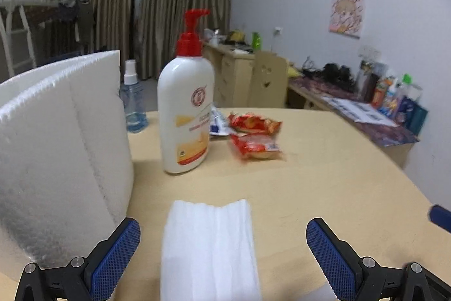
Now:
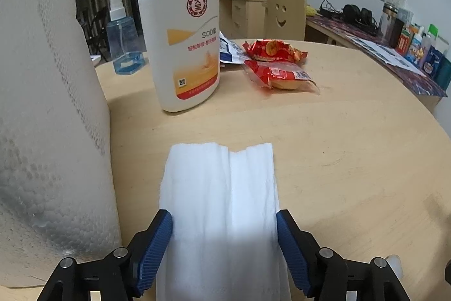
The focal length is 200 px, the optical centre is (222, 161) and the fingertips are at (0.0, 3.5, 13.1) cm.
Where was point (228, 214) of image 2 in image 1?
[213, 250]
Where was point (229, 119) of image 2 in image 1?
[214, 182]
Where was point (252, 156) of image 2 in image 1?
[231, 209]
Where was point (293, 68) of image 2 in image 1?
[266, 140]
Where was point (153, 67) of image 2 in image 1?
[163, 139]
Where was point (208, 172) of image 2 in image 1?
[199, 221]
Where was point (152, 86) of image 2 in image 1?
[157, 151]
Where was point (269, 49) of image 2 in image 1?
[249, 123]
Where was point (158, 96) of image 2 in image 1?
[163, 160]
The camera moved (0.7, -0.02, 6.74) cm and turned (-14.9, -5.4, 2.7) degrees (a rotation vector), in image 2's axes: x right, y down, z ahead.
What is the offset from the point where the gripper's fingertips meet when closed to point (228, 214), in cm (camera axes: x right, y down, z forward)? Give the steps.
In image 1: (213, 250)
Lens distortion: too large to triangulate
Depth ~ 11.7 cm
Right of the camera = (x - centre x) * depth / focal length = (228 - 222) * 11.7 / 200 = 0.4 cm
Down from the camera = (y - centre y) * depth / focal length = (214 - 161) * 11.7 / 200 = 3.1 cm
Offset = (right, down, depth) - fingertips = (0.4, 3.1, 11.7) - (0.0, 3.5, 13.1) = (0.4, -0.4, -1.4) cm
If I closed now, would that point be between the fingertips? yes
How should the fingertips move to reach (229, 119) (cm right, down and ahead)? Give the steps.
In image 1: (214, 182)
Lens distortion: small
With the camera's turn undone = (214, 182) rotated by (14.9, 5.4, -2.7) degrees = (233, 130)
Disparity in y = 130 - 119 = 11 px
Pixels from centre = 130 - 161 = -31 px
Depth = (focal length * move down - pixels from centre * move ahead) / disparity = (200 * (-0.02) - (-31) * 6.74) / 11 = (-4 - (-208.94)) / 11 = 204.94 / 11 = 18.6 cm
Right of the camera = (x - centre x) * depth / focal length = (229 - 222) * 18.6 / 200 = 0.7 cm
Down from the camera = (y - centre y) * depth / focal length = (119 - 161) * 18.6 / 200 = -3.9 cm
Offset = (right, down, depth) - fingertips = (0.7, -3.9, 18.6) - (0.0, 3.5, 13.1) = (0.7, -7.4, 5.5) cm
If I closed now, would that point be between the fingertips? no
